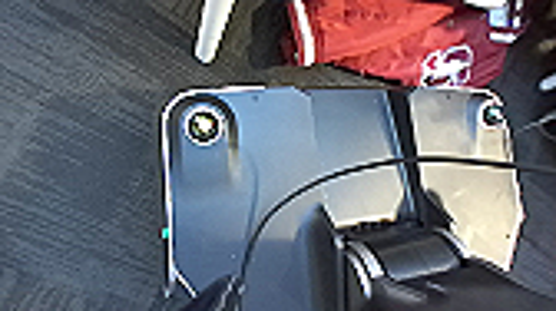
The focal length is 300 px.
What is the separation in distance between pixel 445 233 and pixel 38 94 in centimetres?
82.3

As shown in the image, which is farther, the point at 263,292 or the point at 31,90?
the point at 31,90

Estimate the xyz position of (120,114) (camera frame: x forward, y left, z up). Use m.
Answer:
(0.685, 0.355, 0.115)

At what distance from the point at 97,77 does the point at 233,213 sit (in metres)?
0.501

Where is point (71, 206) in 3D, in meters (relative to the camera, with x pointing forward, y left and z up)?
(0.656, 0.451, -0.096)

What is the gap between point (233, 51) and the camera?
749 millimetres

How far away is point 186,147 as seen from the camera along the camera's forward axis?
15.46 inches

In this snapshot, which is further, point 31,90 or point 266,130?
point 31,90

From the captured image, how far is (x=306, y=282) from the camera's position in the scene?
17.13 inches

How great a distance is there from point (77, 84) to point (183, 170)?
1.491 feet

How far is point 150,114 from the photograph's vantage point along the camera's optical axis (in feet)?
2.302

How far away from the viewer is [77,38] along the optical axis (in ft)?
2.135

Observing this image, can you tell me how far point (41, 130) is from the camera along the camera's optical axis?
638 millimetres

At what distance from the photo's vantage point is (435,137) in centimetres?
52.3

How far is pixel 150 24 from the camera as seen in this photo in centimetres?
69.2

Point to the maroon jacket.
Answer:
(388, 38)

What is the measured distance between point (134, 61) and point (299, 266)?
1.929 feet

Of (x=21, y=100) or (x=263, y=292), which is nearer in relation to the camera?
(x=263, y=292)
